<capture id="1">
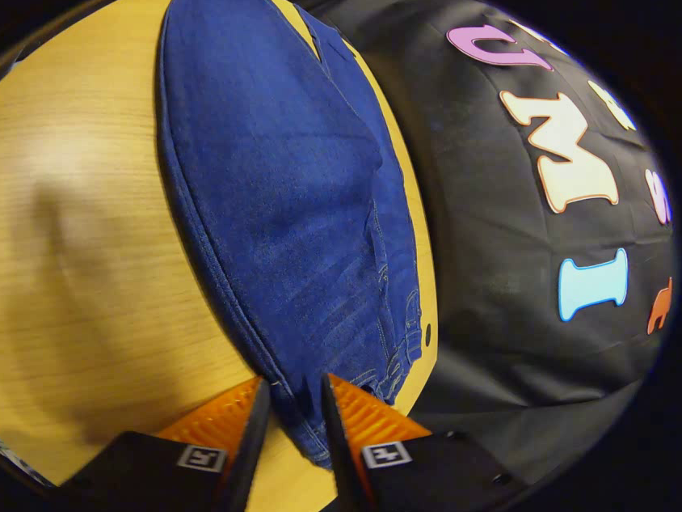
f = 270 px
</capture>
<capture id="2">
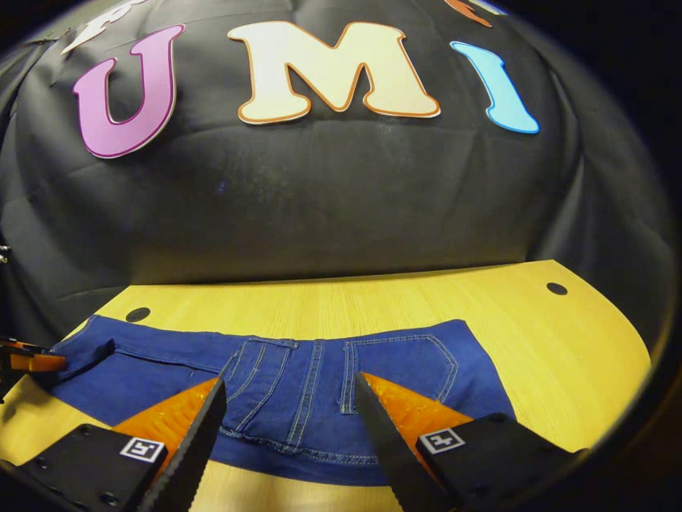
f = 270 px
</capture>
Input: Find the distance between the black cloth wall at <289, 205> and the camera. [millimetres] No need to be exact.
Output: Approximately 446 mm.
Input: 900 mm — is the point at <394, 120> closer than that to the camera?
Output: Yes.
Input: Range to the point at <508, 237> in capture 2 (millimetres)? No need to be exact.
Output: Approximately 520 mm.
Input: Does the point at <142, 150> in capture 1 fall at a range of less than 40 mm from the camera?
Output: No.
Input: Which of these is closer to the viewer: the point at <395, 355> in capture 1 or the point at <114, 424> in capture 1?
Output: The point at <114, 424> in capture 1.
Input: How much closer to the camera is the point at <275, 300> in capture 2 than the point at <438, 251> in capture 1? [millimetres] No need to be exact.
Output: 207 mm.
